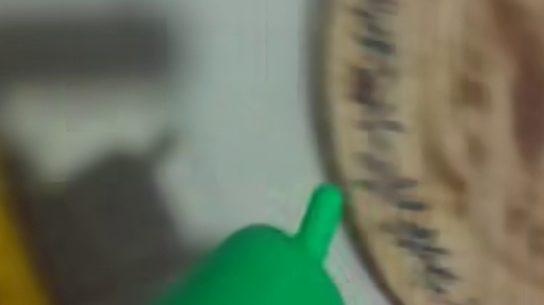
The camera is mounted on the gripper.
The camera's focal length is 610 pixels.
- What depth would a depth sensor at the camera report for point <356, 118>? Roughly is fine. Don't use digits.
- Twenty-eight centimetres
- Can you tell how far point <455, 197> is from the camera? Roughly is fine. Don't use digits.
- Thirty centimetres
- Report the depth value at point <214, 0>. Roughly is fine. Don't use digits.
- Twenty-seven centimetres
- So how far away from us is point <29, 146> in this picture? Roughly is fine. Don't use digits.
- Twenty-eight centimetres
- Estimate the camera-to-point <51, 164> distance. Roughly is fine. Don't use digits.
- Twenty-eight centimetres
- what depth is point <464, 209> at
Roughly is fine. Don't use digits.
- Thirty centimetres
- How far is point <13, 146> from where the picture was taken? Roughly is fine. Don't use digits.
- Twenty-seven centimetres
